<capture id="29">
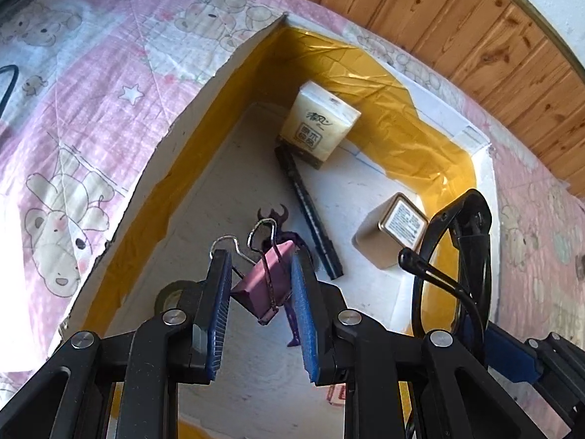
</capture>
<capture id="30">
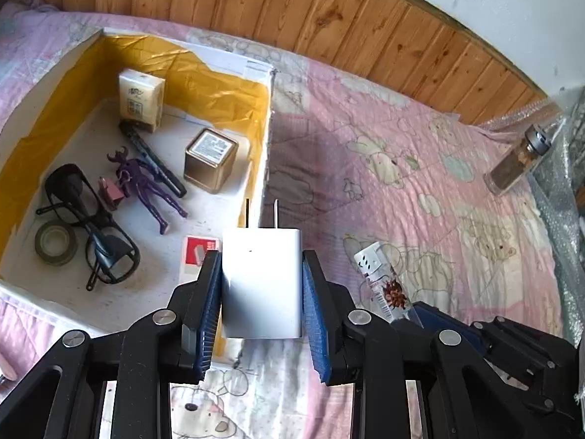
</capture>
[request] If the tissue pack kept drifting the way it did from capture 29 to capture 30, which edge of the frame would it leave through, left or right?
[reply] left
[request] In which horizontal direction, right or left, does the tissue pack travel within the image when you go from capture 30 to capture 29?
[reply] right
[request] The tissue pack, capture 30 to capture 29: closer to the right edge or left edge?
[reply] right edge
